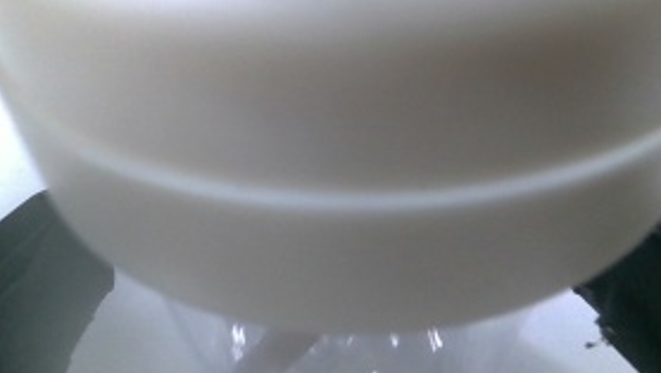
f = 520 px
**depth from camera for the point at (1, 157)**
18.9 cm, roughly.

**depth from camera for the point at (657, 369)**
7.8 cm, roughly.

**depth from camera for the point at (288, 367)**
13.5 cm, roughly.

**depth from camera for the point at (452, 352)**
13.2 cm, roughly.

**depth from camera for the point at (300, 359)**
13.5 cm, roughly.

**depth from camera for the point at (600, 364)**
13.7 cm, roughly.

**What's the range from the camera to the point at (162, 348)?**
It's roughly 13.9 cm from the lens.

